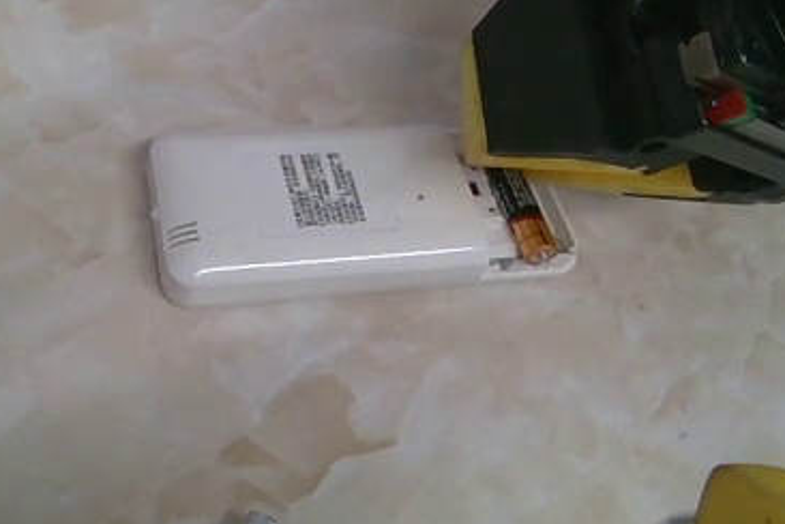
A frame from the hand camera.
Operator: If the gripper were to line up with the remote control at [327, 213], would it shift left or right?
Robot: right
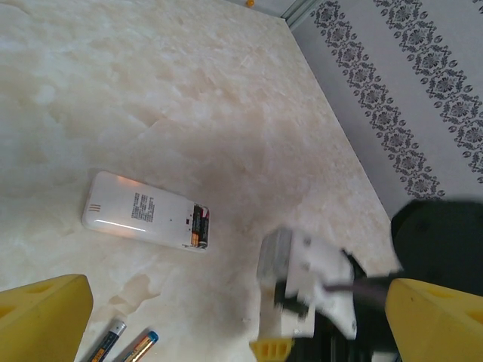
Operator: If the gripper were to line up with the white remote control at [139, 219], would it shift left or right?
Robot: left
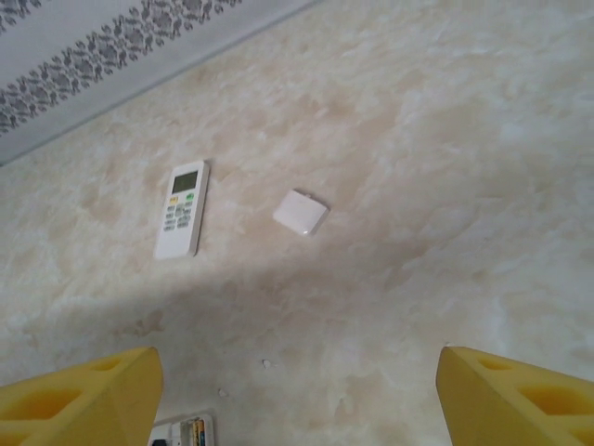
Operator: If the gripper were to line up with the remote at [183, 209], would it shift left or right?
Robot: left
